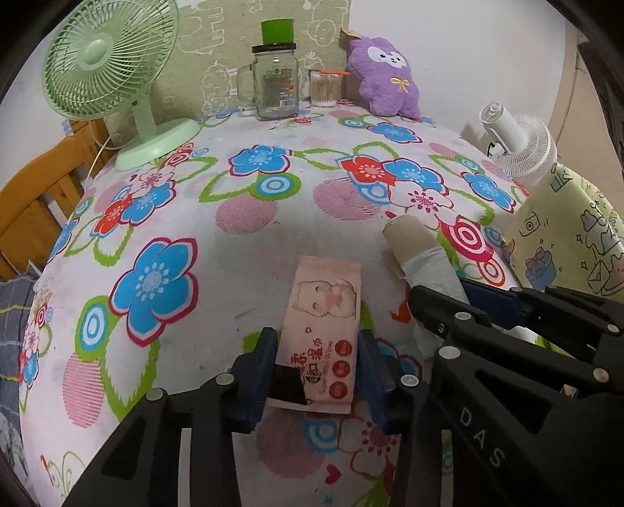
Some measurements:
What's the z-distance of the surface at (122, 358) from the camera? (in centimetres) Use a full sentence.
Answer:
The distance between the camera and the surface at (122, 358) comes out to 11.2 cm.
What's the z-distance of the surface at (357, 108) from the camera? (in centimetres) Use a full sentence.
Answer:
The distance between the camera and the surface at (357, 108) comes out to 39.8 cm.
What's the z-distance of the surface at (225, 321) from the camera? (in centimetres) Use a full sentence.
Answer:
The distance between the camera and the surface at (225, 321) comes out to 13.3 cm.
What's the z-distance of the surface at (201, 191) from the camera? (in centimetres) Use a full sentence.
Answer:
The distance between the camera and the surface at (201, 191) comes out to 21.3 cm.
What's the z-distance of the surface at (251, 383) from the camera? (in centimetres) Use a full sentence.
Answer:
The distance between the camera and the surface at (251, 383) comes out to 7.7 cm.
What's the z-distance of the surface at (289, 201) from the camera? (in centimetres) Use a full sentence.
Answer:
The distance between the camera and the surface at (289, 201) comes out to 19.9 cm.
